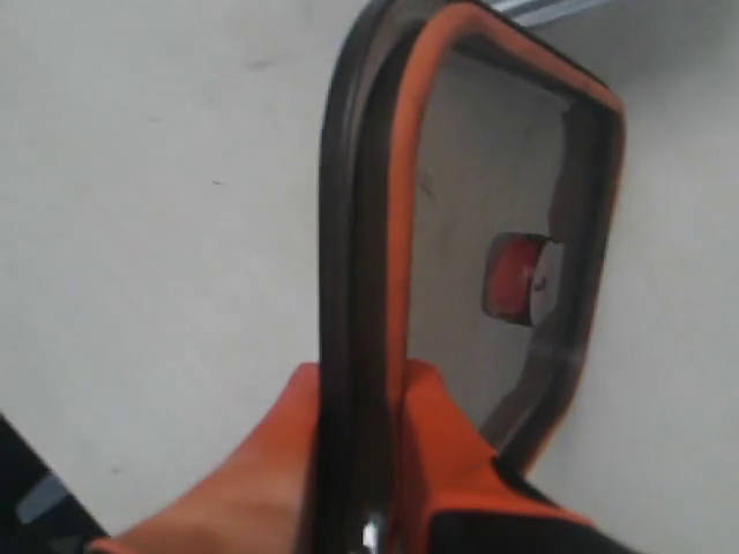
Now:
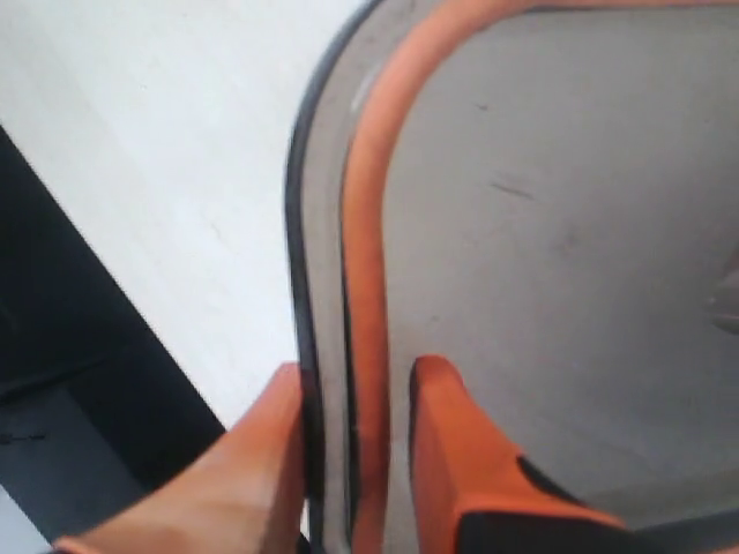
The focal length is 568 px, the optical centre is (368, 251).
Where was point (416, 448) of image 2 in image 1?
on the gripper
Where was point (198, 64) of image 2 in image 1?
out of view
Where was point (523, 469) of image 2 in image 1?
on the gripper
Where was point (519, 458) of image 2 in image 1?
on the gripper
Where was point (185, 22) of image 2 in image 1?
out of view
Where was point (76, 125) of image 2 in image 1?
out of view
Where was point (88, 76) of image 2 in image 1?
out of view
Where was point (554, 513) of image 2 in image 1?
on the gripper
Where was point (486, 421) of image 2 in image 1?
on the gripper
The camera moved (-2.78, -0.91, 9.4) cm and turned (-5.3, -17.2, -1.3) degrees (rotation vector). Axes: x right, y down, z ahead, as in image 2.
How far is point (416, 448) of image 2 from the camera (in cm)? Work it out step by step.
Match in image 1: it moves with the camera, so can't triangulate
Estimated depth ≈ 11.0 cm
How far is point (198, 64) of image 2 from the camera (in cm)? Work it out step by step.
Match in image 1: out of view, so can't triangulate
Estimated depth ≈ 21.7 cm
